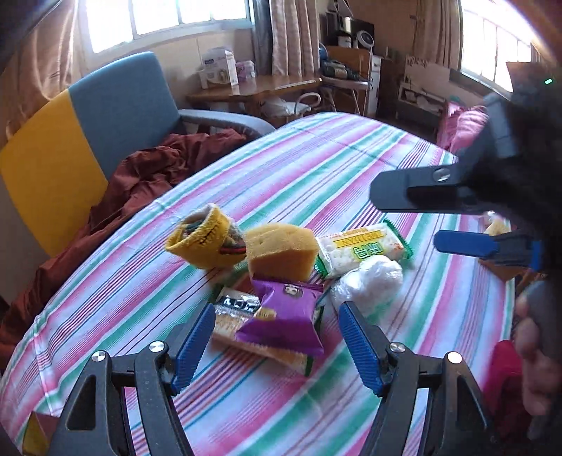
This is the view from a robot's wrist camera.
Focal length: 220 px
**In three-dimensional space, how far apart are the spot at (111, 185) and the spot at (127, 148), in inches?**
approx. 14.3 in

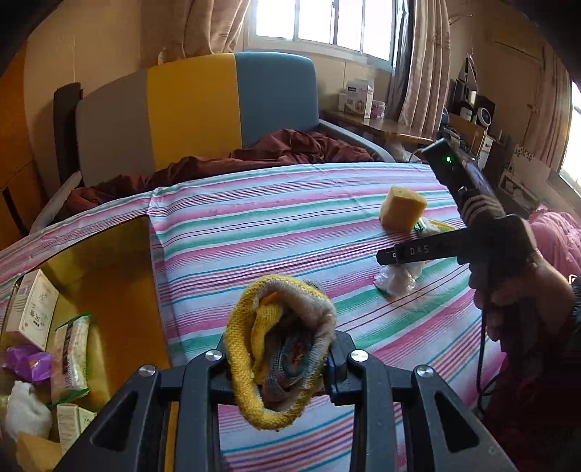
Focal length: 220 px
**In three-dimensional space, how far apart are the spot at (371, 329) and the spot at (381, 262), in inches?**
approx. 3.4 in

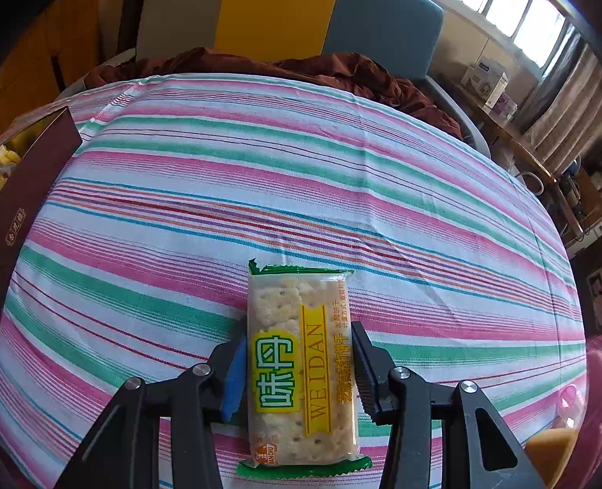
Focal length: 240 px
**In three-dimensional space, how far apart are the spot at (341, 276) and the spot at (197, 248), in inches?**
approx. 3.4 in

